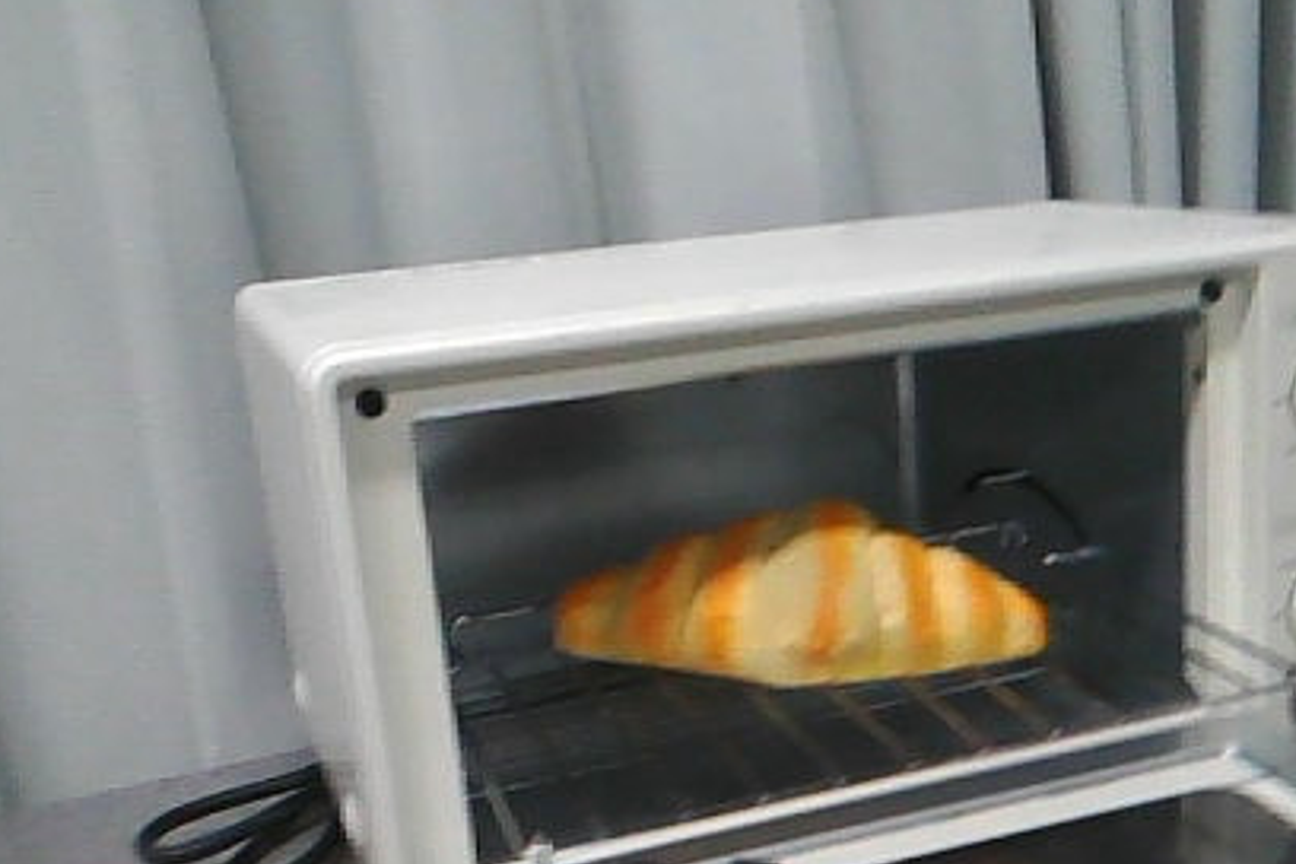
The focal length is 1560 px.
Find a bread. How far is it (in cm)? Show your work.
Position in the image: (795, 595)
Endpoints: (558, 613), (1004, 579)
Size in the image = sqrt((1004 - 558)**2 + (613 - 579)**2) = 447 px
Physical size ~ 14.0 cm
Distance = focal length * physical size / size in the image = 1560 * 14.0 / 447 = 48.9 cm
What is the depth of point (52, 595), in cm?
63.3
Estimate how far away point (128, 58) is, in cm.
57.4
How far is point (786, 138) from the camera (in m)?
0.667
